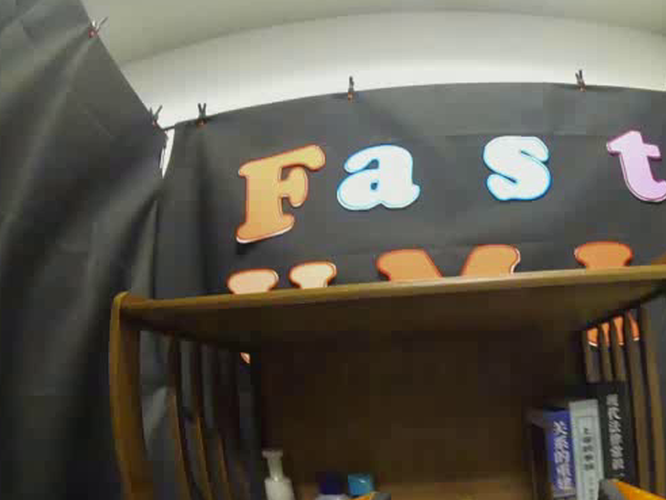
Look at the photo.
Q1. is point (306, 25) further away than 3000 mm from cam
a) Yes
b) No
A1. b) No

Q2. Distance of point (294, 378) from the lens?
a) 78 mm
b) 716 mm
c) 343 mm
d) 164 mm
A2. b) 716 mm

Q3. What is the range offset of point (646, 69) behind point (163, 474)?
a) 420 mm
b) 217 mm
c) 812 mm
A3. a) 420 mm

Q4. Measure how far point (577, 84) and point (577, 240) are from each other.
a) 190 mm
b) 683 mm
c) 361 mm
A4. b) 683 mm

Q5. Check whether the distance from the camera to point (222, 430) is below 200 mm.
a) Yes
b) No
A5. b) No

